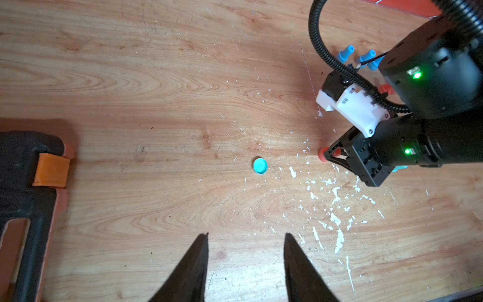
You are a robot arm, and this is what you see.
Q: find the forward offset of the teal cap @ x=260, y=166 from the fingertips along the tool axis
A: 18.8 cm
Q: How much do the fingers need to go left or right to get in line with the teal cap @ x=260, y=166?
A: right by 3.0 cm
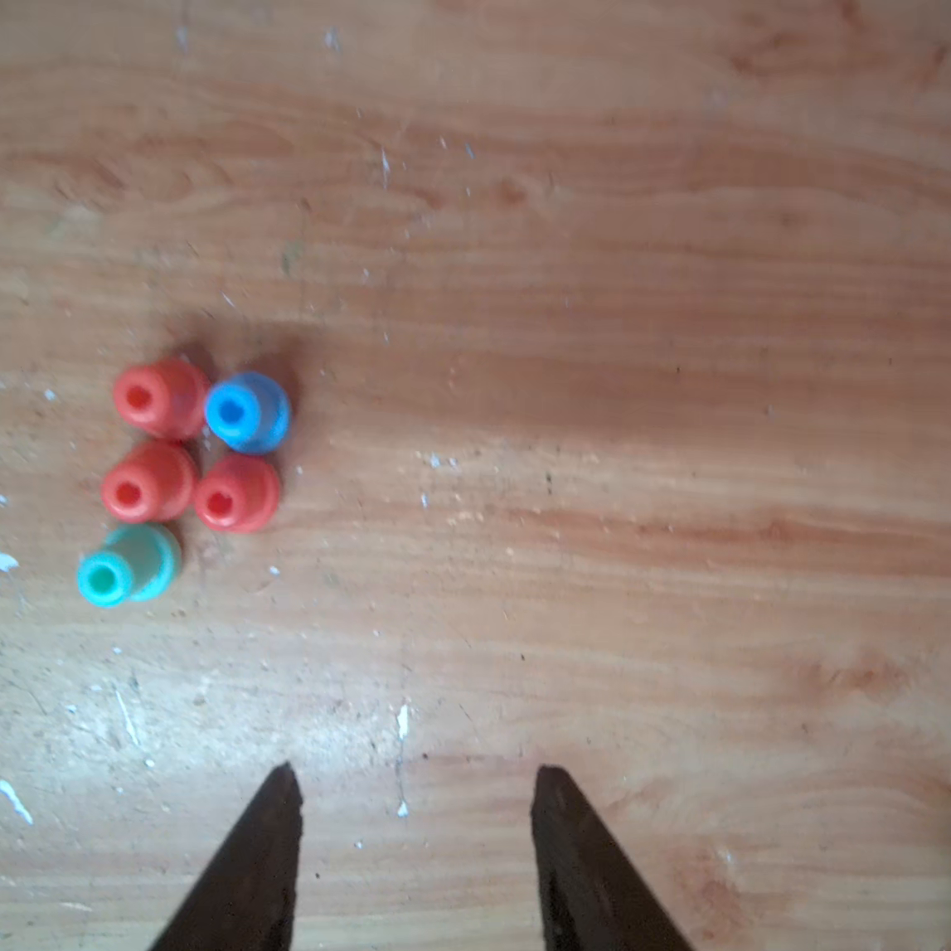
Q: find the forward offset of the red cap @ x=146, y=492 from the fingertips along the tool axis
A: 8.8 cm
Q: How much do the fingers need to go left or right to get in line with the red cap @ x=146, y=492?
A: left by 8.5 cm
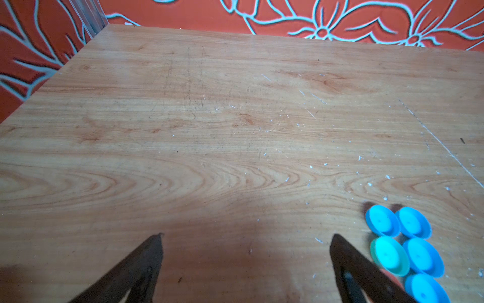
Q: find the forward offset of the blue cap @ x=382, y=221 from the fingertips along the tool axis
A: 4.9 cm
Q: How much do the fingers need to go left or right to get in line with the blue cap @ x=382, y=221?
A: right by 12.8 cm
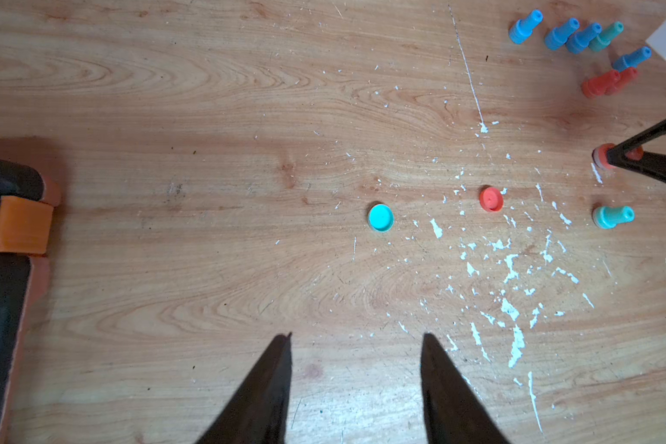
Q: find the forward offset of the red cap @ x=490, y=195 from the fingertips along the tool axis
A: 23.2 cm
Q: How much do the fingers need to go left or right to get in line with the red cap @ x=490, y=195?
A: right by 16.0 cm
